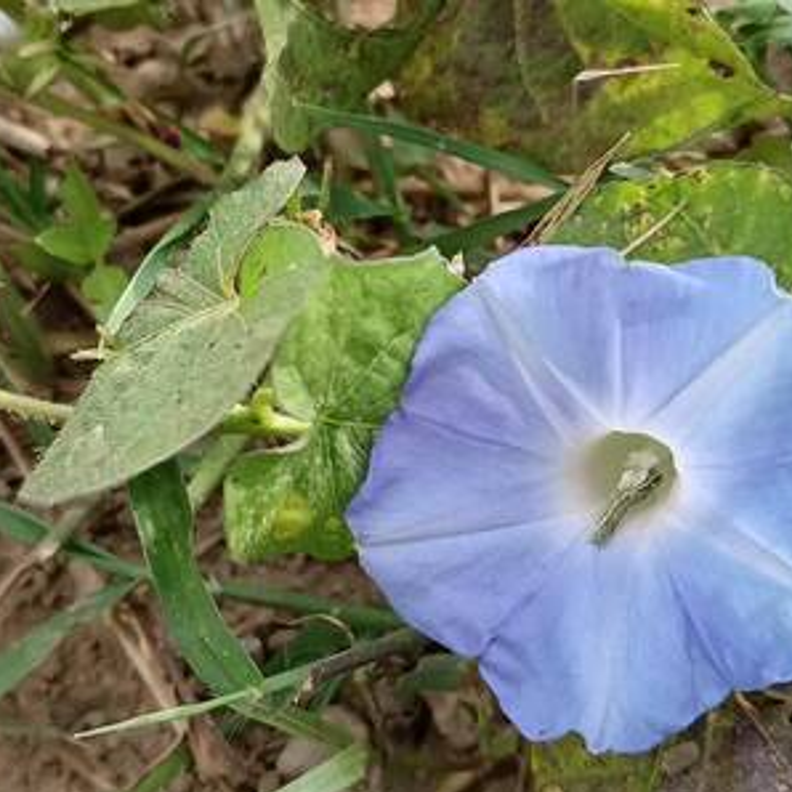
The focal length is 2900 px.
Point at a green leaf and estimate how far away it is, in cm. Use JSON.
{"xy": [118, 564], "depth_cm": 44.3}
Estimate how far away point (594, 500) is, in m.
0.380
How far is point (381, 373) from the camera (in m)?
0.385
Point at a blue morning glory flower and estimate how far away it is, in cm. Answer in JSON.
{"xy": [620, 493], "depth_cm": 37.6}
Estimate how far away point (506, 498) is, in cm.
37.6
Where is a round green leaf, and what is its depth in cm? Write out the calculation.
Location: (338, 405)
Opposite edges: (256, 559), (402, 259)
Span in the image = sqrt((402 - 256)^2 + (559 - 259)^2) = 334 px
Physical span ≈ 4.5 cm
Depth = focal length * physical span / span in the image = 2900 * 4.5 / 334 = 39.1 cm
